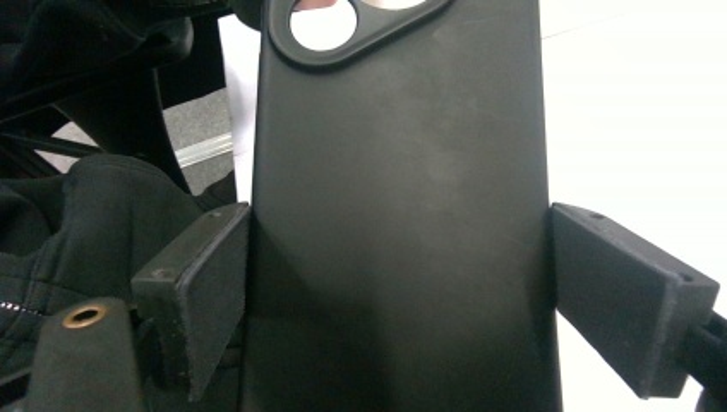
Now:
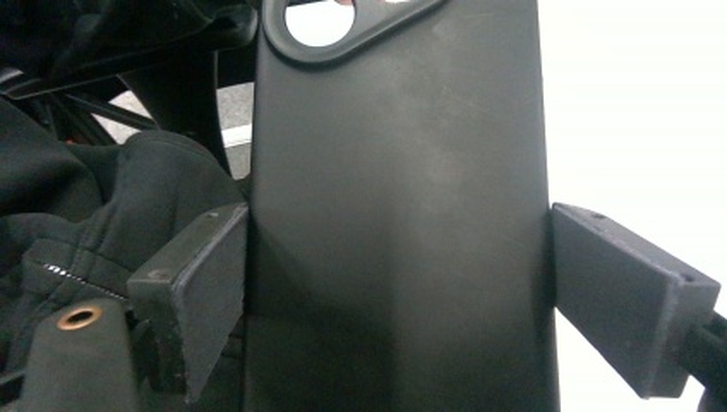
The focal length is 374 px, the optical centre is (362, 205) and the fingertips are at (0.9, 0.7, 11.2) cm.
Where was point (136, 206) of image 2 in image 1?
[89, 232]
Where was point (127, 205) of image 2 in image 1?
[79, 231]
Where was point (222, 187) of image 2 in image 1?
[179, 205]
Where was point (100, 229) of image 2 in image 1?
[52, 258]
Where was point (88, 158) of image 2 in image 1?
[30, 192]
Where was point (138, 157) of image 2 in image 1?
[85, 183]
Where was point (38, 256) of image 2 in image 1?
out of view
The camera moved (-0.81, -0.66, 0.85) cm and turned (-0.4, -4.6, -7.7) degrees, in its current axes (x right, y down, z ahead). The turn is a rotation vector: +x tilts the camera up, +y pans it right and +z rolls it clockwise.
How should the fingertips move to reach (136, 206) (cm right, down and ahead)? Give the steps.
Same point in image 1: (89, 232)
Lens distortion: small
With the camera's turn undone = (89, 232) rotated by (0.4, 4.6, 7.7) degrees = (132, 195)
Shift in y = 195 − 206 = -11 px
Pixels from centre = 195 − 205 = -10 px
Depth = (focal length × move down − pixels from centre × move ahead) ÷ shift = (374 × (-0.66) − (-10) × 0.85) ÷ (-11) = (-246.84 − (-8.5)) ÷ (-11) = -238.34 ÷ (-11) = 21.7 cm
Right of the camera ≈ -13.3 cm
Down from the camera ≈ 0.1 cm
From the fingertips = (right, down, depth) − fingertips = (-13.3, 0.1, 21.7) − (0.9, 0.7, 11.2) = (-14.2, -0.6, 10.5) cm
Between the fingers? no
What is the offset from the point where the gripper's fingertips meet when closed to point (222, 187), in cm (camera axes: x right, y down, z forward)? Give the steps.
Same point in image 1: (179, 205)
Lens distortion: small
With the camera's turn undone = (179, 205) rotated by (0.4, 4.6, 7.7) degrees = (217, 181)
Shift in y = 181 − 187 = -6 px, too small to triangulate
Depth by eye ≈ 28.8 cm
Right of the camera = (x − centre x) × depth ÷ focal length = (222 − 362) × 28.8 ÷ 374 = -10.8 cm
Down from the camera = (y − centre y) × depth ÷ focal length = (187 − 205) × 28.8 ÷ 374 = -1.4 cm
From the fingertips = (right, down, depth) − fingertips = (-10.8, -1.4, 28.8) − (0.9, 0.7, 11.2) = (-11.7, -2.1, 17.6) cm
Between the fingers? no
